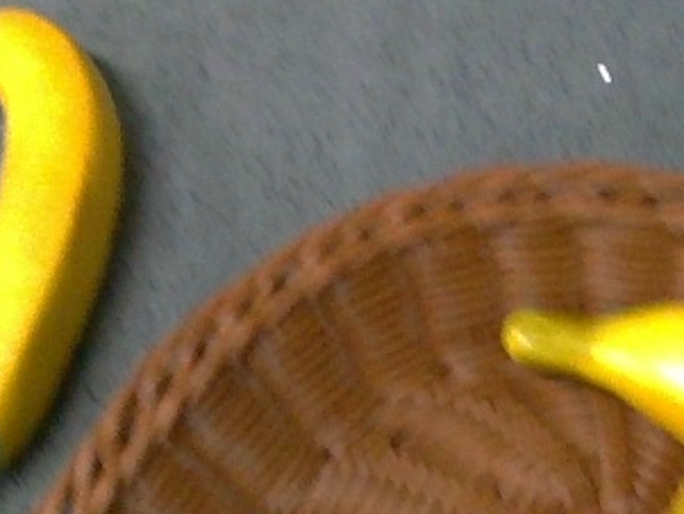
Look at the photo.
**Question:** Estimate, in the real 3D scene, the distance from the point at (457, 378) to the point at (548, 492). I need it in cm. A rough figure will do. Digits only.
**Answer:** 4

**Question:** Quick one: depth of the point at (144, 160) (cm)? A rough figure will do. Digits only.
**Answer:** 34

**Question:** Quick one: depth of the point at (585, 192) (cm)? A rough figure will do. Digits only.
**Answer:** 25

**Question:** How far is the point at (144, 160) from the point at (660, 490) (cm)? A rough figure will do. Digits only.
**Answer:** 21

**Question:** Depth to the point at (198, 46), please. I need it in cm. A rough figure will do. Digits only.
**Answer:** 37

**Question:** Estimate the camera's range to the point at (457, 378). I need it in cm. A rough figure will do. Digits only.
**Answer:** 28

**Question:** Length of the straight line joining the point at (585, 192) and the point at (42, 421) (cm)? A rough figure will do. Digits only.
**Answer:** 18

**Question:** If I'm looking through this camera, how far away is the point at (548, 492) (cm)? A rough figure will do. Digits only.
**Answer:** 27

